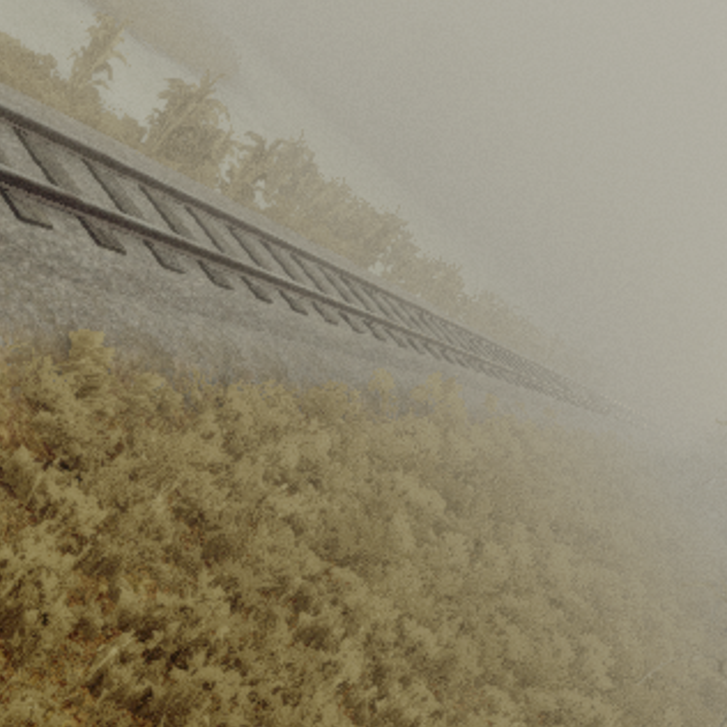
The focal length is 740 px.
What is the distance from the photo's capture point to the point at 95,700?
4.48m

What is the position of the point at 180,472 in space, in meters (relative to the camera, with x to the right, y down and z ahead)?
(-1.65, 1.00, 6.53)

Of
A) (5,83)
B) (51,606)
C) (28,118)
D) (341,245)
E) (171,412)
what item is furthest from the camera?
(341,245)

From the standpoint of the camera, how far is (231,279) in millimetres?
10510

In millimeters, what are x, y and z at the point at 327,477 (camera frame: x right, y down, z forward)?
(-432, 1399, 8750)

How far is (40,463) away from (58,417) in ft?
2.09

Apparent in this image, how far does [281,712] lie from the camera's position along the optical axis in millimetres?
4953

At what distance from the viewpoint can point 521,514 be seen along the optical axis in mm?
13759

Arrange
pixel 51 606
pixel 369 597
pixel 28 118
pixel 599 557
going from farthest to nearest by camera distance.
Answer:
pixel 599 557 → pixel 28 118 → pixel 369 597 → pixel 51 606

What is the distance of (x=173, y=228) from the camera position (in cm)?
1025

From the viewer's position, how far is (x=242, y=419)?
7.71m

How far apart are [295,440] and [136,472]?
2.64 m

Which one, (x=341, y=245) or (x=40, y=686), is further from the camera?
(x=341, y=245)

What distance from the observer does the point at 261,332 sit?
33.6 feet

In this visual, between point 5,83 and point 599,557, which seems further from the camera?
point 599,557

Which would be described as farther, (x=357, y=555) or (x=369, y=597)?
(x=357, y=555)

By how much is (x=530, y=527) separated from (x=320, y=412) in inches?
236

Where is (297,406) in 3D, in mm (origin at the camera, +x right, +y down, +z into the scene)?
(-884, 610, 9866)
